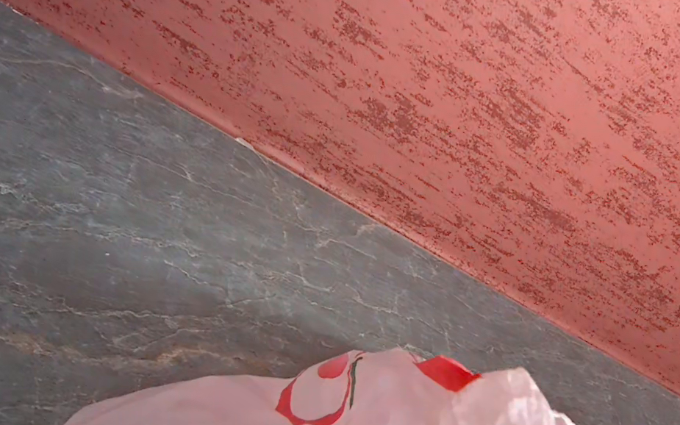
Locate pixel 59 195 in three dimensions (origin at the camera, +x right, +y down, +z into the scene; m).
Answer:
(-0.203, -0.010, 0.446)

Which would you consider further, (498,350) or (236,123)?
(236,123)

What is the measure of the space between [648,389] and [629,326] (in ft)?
0.32

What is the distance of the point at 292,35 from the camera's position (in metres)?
0.56

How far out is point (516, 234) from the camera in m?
0.63

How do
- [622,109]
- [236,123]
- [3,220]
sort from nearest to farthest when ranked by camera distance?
[3,220], [622,109], [236,123]

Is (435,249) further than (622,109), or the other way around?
(435,249)

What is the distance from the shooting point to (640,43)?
48.0cm

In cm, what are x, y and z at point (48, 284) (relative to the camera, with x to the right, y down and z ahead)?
(-18.5, 4.7, 38.9)

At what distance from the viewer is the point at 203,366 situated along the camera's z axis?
391mm

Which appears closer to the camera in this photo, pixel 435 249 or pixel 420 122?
pixel 420 122

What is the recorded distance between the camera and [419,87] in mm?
558

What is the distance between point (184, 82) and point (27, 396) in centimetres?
36.5

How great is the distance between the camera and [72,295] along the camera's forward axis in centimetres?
39.1

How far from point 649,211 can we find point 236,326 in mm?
509

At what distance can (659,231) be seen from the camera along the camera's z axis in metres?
0.59

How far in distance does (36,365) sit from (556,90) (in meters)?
0.50

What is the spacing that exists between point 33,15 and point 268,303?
38.6 centimetres

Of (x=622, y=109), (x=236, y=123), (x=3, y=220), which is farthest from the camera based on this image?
(x=236, y=123)

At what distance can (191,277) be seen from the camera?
44.4 cm

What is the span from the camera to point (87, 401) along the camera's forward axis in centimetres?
34.4

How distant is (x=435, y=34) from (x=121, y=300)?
1.200 ft

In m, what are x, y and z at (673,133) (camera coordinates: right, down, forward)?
(0.392, -0.090, 0.518)
